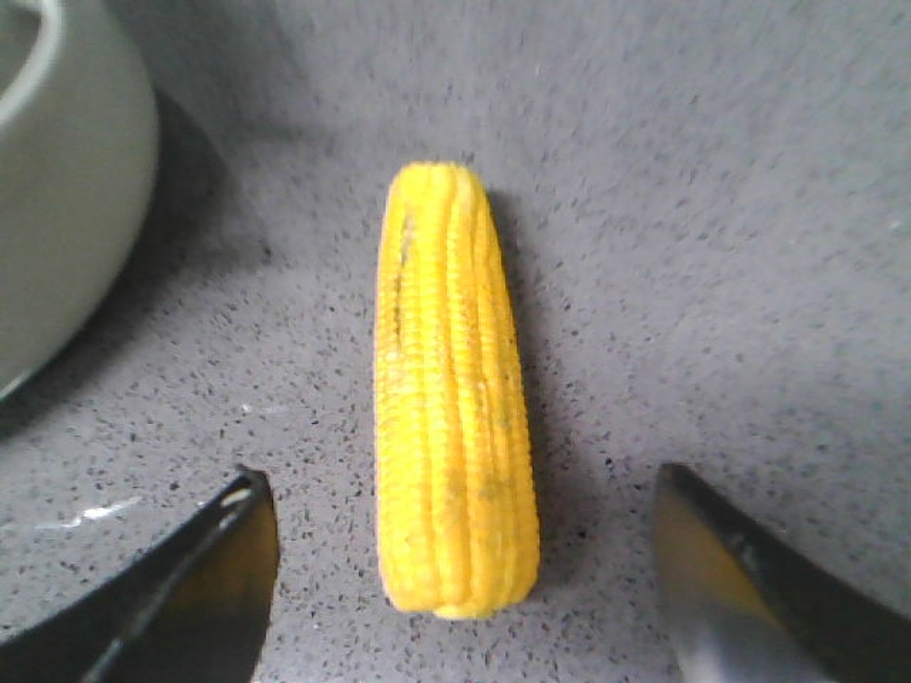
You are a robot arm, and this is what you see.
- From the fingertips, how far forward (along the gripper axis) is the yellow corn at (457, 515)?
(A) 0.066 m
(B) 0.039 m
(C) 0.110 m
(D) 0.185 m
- A
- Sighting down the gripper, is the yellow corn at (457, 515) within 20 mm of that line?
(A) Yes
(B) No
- B
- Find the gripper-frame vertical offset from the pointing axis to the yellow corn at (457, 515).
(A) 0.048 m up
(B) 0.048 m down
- B
